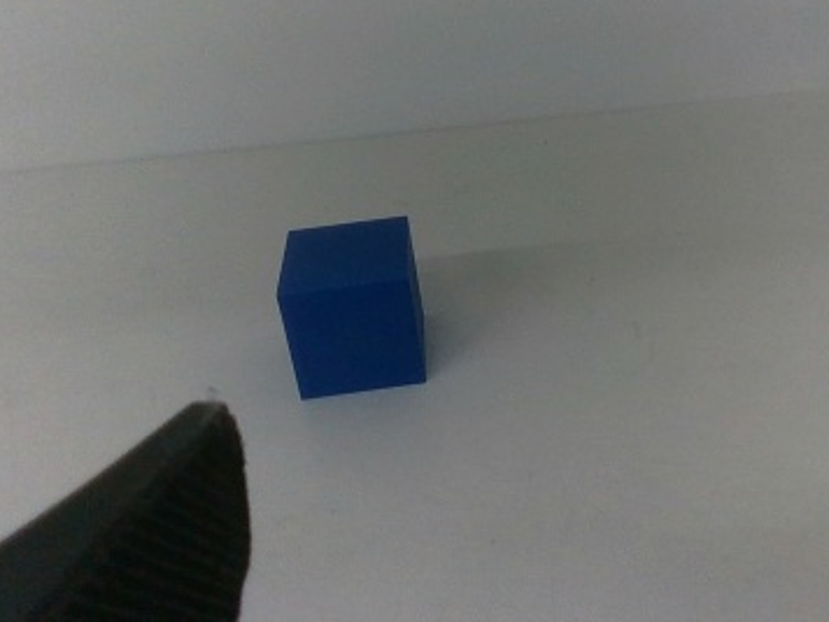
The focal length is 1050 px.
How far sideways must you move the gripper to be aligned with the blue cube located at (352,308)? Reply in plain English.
Taken left-right from the claw, the blue cube located at (352,308) is located 6.5cm to the left.
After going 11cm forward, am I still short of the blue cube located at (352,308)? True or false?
true
